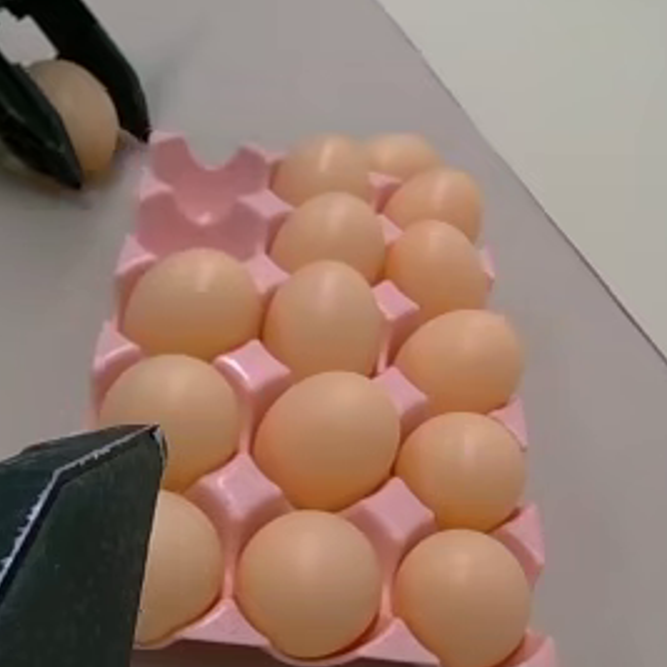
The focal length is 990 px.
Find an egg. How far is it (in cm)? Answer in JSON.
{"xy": [306, 573], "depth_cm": 25.2}
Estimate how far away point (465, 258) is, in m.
0.370
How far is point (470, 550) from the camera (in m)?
0.271
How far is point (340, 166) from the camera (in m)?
0.394
